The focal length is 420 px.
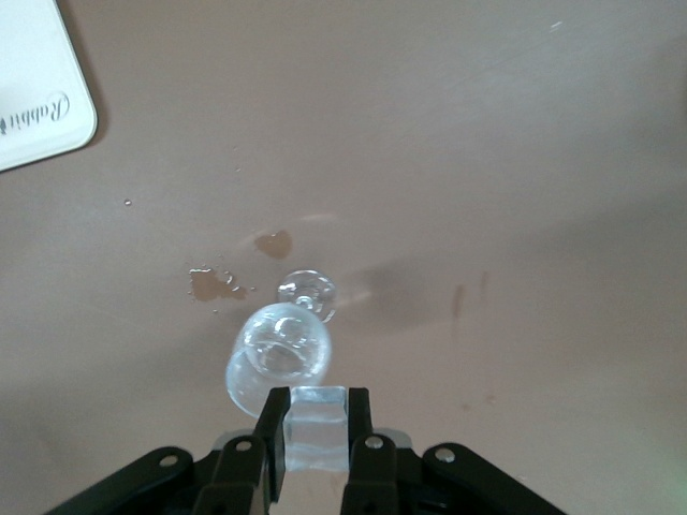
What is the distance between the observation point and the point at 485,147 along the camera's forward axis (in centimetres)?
44.3

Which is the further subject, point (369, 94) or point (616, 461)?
point (616, 461)

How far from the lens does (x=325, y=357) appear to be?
14.47 inches

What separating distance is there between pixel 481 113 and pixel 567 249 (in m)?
0.179

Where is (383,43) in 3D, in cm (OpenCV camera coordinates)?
(3.9, -22.3, 42.7)

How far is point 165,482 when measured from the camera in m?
0.101

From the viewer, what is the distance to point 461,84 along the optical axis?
431 millimetres

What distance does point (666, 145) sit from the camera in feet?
1.420

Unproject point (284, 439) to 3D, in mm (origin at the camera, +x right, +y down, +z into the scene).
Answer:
(-21, 62, 141)

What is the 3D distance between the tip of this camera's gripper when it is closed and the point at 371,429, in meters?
0.043

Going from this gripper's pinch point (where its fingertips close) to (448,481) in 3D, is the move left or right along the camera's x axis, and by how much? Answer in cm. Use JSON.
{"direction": "right", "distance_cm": 3.6}

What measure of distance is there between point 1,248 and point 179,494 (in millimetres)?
546

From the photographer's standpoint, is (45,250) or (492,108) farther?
(45,250)

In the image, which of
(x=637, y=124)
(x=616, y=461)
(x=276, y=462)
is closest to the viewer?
(x=276, y=462)

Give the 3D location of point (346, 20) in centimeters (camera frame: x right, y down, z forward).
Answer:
(0.0, -24.6, 42.5)

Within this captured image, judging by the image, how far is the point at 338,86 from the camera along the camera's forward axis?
43.8 cm

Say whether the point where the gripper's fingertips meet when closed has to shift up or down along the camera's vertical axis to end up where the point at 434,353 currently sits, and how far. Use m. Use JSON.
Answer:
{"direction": "down", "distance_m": 0.053}

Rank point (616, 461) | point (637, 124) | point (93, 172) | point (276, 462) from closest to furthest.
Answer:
point (276, 462) → point (637, 124) → point (93, 172) → point (616, 461)

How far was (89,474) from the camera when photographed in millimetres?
558

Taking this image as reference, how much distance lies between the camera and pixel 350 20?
1.393ft

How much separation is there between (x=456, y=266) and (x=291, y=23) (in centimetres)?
31.5

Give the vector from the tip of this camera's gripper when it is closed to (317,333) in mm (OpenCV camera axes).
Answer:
(-15, 6, 205)

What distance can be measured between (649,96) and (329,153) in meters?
0.337

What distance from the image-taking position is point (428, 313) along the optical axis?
48.5 centimetres

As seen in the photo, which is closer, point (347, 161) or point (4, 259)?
point (347, 161)

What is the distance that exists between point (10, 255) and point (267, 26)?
0.409m

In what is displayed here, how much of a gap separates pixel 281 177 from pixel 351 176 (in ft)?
0.254
